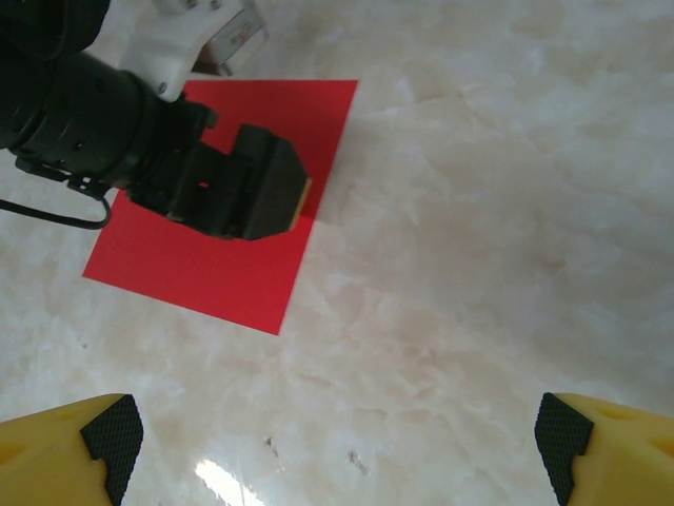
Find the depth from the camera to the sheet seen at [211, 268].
30.4 centimeters
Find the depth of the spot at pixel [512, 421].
21.0 centimeters
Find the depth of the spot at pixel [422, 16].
30.9 centimeters
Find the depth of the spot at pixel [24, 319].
35.5 centimeters
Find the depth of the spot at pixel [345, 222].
27.8 centimeters
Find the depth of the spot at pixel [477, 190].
25.4 centimeters
